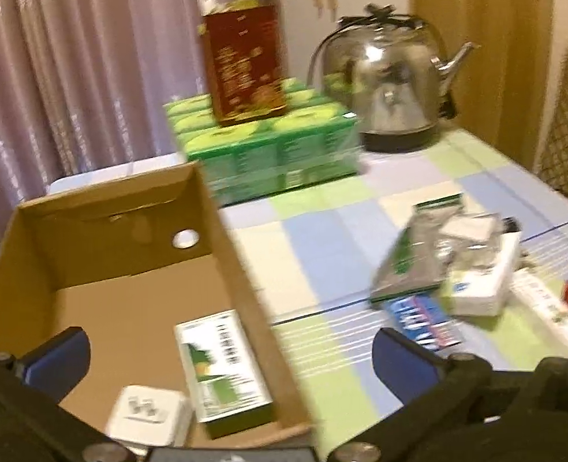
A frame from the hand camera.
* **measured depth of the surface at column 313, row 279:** 19.8 in
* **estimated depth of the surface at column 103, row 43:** 53.3 in
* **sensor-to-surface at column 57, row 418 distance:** 2.6 in
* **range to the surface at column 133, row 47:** 55.6 in
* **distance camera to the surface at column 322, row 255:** 21.1 in
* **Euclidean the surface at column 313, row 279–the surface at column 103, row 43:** 51.5 in
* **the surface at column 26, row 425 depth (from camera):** 2.5 in
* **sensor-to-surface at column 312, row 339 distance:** 16.9 in
